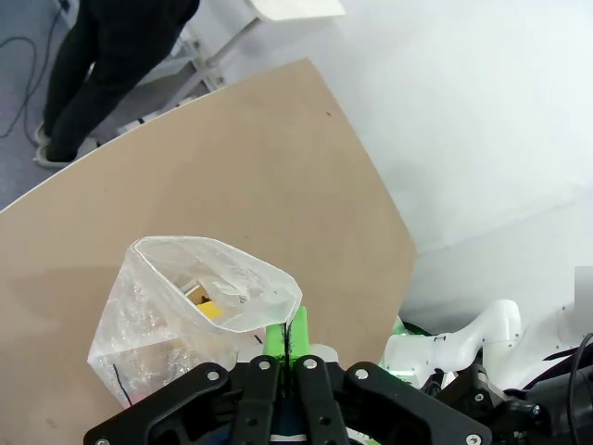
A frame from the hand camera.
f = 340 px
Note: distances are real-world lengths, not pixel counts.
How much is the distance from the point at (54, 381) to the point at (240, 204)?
33.8 cm or so.
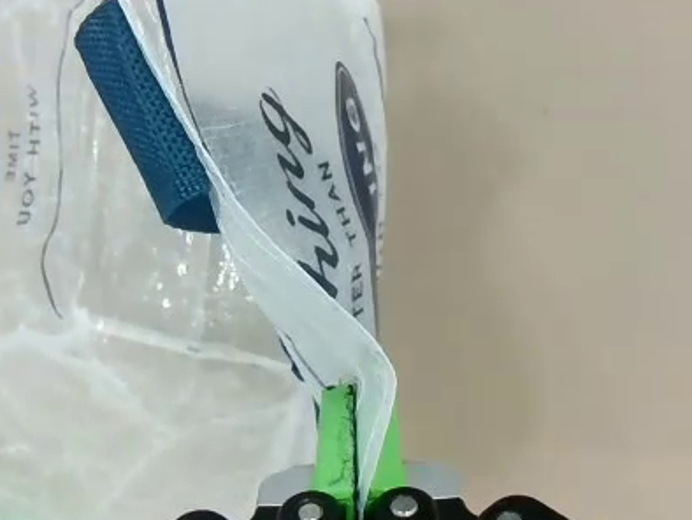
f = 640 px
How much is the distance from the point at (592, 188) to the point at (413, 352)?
15.3 cm or so.
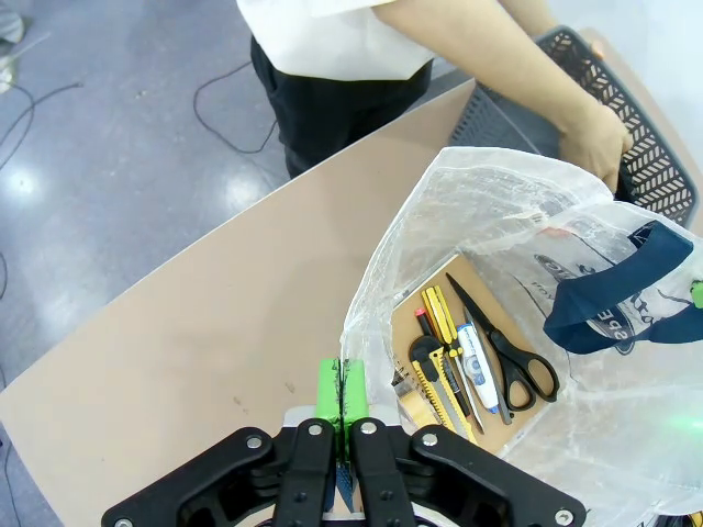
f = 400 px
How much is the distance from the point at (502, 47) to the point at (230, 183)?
116.8 cm or so.
